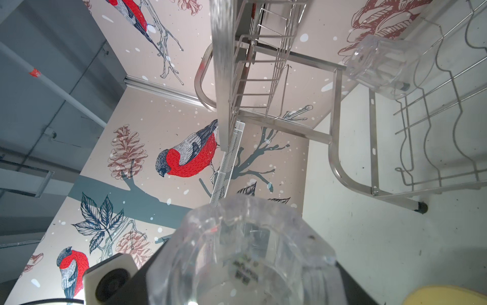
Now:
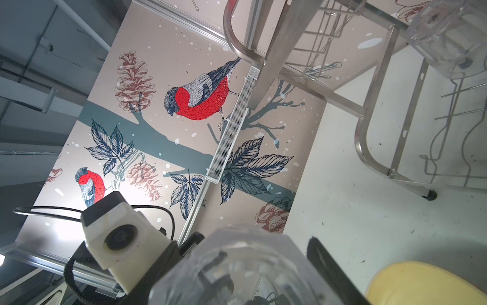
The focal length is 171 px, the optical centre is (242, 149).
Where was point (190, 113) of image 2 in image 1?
[181, 171]
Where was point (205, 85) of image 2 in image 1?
[194, 143]
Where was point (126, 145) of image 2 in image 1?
[116, 214]
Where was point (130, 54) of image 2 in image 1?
[124, 127]
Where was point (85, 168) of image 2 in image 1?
[69, 248]
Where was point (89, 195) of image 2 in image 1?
[70, 281]
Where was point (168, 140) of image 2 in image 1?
[159, 202]
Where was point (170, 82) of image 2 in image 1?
[161, 146]
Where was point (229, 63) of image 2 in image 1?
[214, 121]
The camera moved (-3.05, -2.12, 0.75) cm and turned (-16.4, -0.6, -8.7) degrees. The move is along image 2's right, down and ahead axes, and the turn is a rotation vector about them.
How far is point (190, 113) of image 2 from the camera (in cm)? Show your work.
Match in image 1: (181, 171)
Lens distortion: small
Corrected for the turn = (181, 171) rotated by (16.4, 0.6, 8.7) degrees = (183, 112)
Disparity in x = 183 - 190 = -7 px, too small to triangulate
Depth by eye ≈ 74.3 cm
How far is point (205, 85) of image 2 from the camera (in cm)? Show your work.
Match in image 1: (194, 143)
Lens distortion: small
Corrected for the turn = (194, 143) rotated by (16.4, 0.6, 8.7) degrees = (199, 85)
Disparity in x = 199 - 205 = -6 px, too small to triangulate
Depth by eye ≈ 75.5 cm
